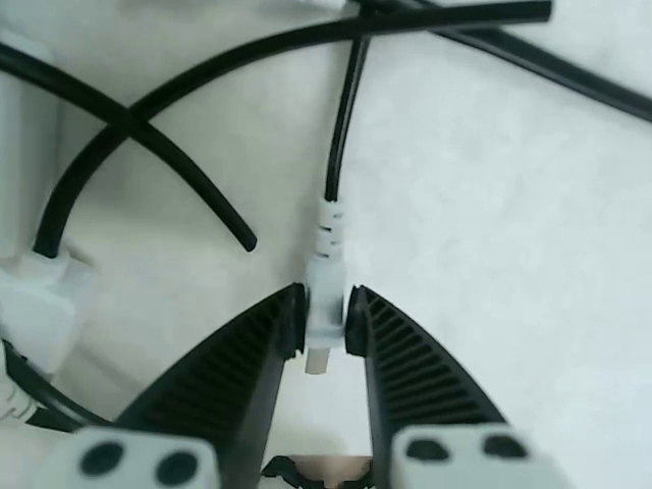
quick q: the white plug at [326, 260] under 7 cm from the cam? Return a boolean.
false

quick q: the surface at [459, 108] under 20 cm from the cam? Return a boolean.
true

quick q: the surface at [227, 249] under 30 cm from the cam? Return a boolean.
true

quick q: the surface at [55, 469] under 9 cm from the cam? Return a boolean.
true

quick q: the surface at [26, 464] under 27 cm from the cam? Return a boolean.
true

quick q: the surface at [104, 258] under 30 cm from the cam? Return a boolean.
true

